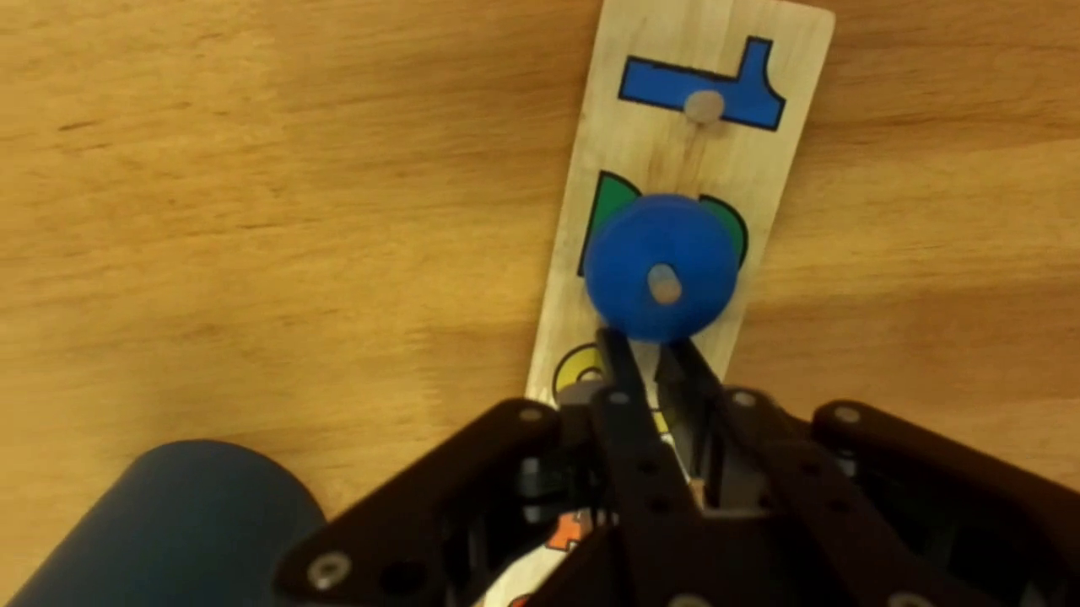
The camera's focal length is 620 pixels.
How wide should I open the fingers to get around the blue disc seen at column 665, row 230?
roughly 38mm

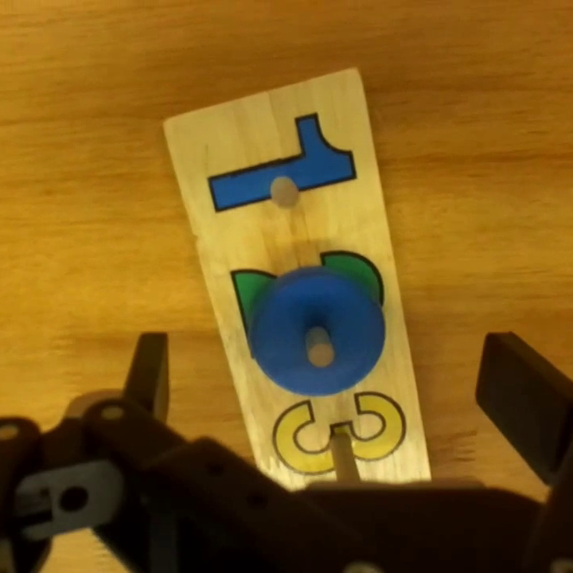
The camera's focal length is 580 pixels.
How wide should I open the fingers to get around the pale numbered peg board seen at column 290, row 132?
roughly 56mm

